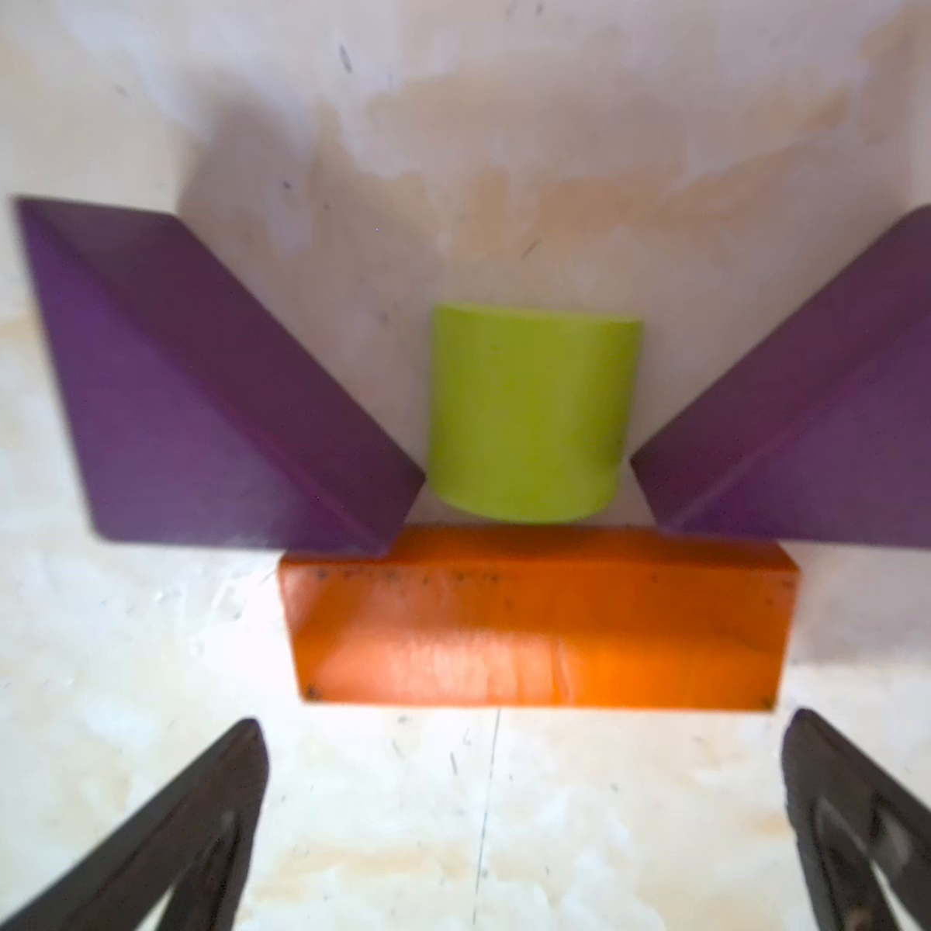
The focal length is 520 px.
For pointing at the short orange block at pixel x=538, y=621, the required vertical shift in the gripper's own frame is up.
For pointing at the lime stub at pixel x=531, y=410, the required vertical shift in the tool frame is up.
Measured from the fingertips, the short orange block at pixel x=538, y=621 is 1.0 in away.
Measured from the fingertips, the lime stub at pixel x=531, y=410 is 2.4 in away.
